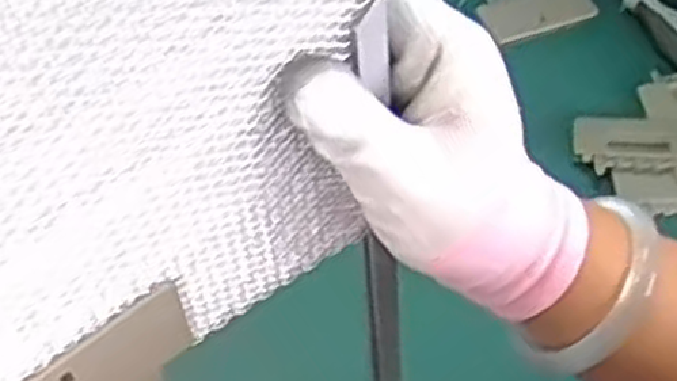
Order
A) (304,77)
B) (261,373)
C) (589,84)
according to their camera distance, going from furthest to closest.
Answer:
(589,84) > (261,373) > (304,77)

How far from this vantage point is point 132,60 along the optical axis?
0.271 meters

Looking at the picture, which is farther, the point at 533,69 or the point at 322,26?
the point at 533,69

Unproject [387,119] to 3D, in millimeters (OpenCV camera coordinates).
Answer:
(16, -22, 327)

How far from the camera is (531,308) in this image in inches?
14.92

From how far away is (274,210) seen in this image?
1.148 feet

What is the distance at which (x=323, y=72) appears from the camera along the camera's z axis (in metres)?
0.309

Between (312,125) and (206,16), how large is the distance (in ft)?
0.165

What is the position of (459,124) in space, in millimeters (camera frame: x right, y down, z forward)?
(39, -21, 331)

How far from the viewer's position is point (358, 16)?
311mm

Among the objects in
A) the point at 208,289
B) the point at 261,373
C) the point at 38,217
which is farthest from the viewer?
the point at 261,373

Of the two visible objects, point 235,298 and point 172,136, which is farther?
point 235,298

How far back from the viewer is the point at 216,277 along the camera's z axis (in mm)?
351

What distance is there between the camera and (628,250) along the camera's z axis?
0.391 metres

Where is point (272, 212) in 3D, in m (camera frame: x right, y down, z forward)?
(-0.022, 0.007, 0.348)

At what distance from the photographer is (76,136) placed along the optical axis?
27.2cm

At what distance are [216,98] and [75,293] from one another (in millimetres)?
70

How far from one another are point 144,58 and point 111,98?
13 mm

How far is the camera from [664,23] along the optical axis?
2.426 feet

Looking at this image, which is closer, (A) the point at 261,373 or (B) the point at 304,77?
(B) the point at 304,77

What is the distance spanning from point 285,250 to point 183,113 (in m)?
0.090

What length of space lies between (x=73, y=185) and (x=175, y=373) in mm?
289

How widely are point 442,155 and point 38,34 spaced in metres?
0.131
